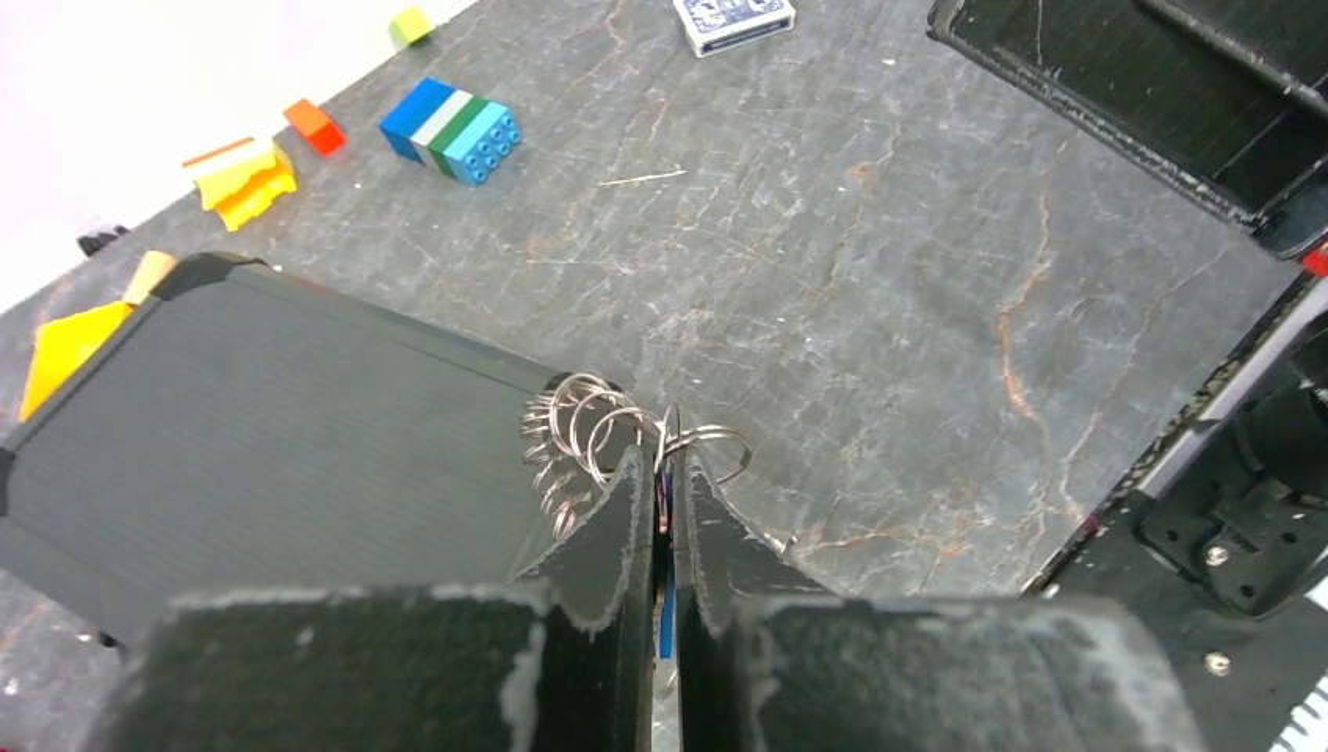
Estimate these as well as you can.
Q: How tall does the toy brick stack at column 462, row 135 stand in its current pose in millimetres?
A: 32
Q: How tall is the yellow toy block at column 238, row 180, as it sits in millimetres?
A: 34
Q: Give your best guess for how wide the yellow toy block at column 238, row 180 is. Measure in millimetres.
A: 75
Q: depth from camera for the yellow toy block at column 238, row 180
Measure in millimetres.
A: 564
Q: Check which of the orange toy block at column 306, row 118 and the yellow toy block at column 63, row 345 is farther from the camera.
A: orange toy block
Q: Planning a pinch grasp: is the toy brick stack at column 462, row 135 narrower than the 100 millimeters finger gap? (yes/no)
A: Yes
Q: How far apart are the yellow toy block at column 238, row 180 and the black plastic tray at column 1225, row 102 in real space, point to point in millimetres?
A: 651
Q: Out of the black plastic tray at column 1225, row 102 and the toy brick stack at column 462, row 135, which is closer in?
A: black plastic tray
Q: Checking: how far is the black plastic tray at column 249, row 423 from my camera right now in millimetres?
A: 364
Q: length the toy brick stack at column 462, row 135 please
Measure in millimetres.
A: 106
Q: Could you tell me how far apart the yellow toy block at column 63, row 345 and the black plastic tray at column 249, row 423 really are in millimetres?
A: 270
